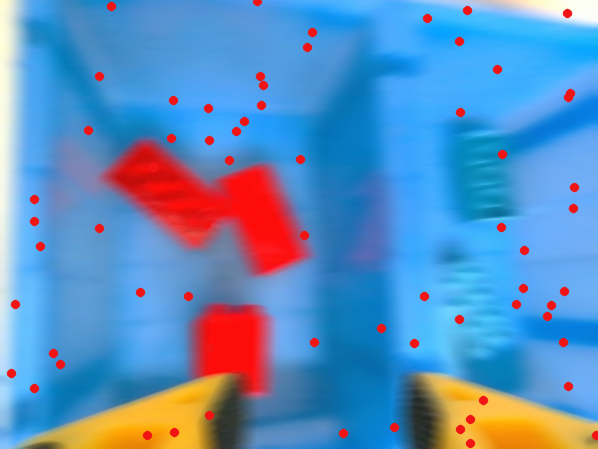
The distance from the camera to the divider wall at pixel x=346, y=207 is 23.5 cm.
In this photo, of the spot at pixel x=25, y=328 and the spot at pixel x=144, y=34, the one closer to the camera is the spot at pixel x=25, y=328.
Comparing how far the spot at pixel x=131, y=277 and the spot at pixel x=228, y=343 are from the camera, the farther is the spot at pixel x=131, y=277.
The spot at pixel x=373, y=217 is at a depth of 20.1 cm.
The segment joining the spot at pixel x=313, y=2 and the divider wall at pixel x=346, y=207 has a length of 10.1 cm.
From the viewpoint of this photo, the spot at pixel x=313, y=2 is 19.0 cm away.
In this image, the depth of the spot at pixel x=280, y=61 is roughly 23.1 cm.
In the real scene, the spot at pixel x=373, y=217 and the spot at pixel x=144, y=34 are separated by 13.7 cm, point to point.
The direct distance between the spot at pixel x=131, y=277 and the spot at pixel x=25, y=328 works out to 11.1 cm.
